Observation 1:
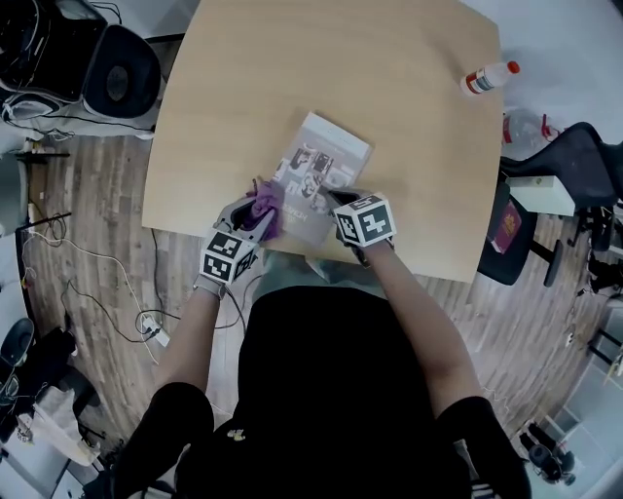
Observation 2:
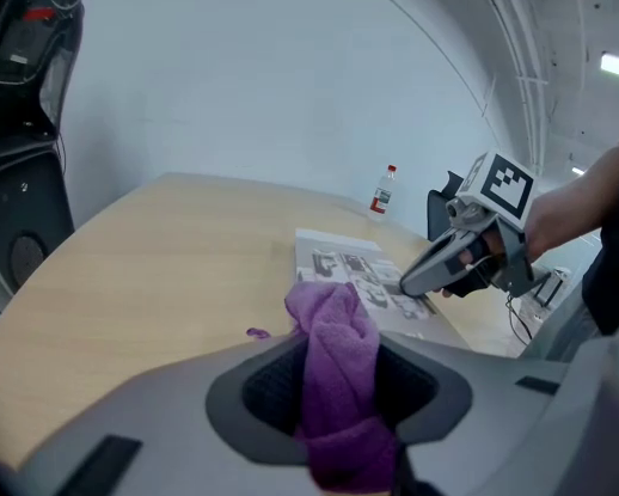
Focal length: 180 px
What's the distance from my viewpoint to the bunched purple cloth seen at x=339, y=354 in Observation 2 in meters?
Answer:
Roughly 0.08 m.
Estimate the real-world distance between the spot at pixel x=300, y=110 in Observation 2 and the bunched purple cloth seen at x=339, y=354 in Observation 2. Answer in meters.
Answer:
Roughly 1.04 m in a straight line.
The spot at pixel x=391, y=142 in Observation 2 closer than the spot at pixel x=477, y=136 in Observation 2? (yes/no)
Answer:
Yes.
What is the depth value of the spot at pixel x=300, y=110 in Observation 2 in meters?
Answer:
That's 0.79 m.
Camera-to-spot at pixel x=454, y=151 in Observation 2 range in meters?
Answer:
Its depth is about 1.30 m.
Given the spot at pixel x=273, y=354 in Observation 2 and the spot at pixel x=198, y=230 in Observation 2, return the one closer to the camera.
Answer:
The spot at pixel x=273, y=354 in Observation 2 sits closer.
